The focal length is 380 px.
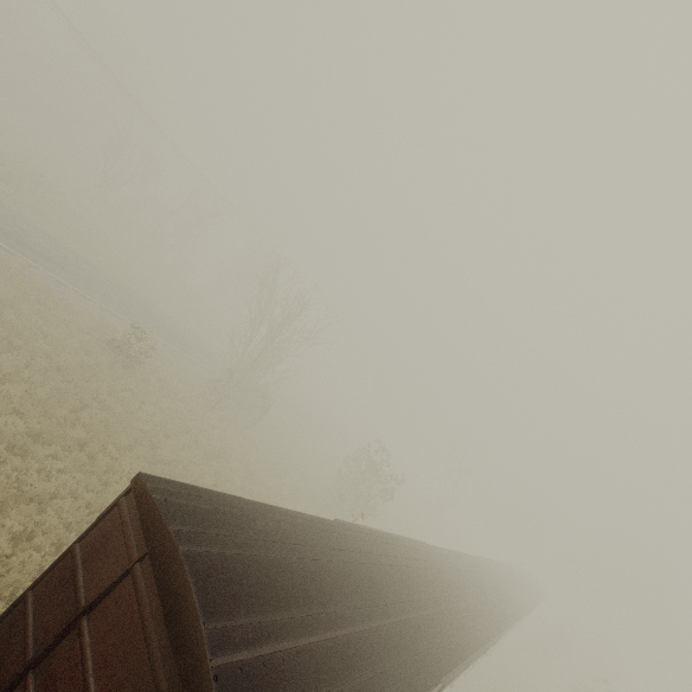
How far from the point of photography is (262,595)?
4.38 meters

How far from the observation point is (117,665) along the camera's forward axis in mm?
3685

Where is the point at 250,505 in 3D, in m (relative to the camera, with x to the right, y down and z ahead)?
(-1.59, 2.66, 6.20)

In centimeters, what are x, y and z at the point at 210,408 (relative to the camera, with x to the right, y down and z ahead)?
(-834, 386, 2301)

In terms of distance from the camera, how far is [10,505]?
29.7 ft

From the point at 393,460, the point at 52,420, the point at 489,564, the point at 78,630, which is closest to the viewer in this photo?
the point at 78,630

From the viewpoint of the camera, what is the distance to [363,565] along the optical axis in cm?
742

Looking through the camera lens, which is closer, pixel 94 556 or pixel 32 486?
pixel 94 556

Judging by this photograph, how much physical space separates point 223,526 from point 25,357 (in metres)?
13.3

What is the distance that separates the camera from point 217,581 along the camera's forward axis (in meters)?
3.99

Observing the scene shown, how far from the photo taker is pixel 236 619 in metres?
3.76

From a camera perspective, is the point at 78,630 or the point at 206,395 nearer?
the point at 78,630

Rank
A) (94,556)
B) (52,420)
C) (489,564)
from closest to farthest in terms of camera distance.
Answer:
(94,556) → (52,420) → (489,564)

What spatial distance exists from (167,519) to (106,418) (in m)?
12.0

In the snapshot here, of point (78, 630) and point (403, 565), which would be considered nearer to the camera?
point (78, 630)

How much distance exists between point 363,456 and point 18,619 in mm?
21645

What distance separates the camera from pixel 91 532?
476cm

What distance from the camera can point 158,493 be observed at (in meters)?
4.65
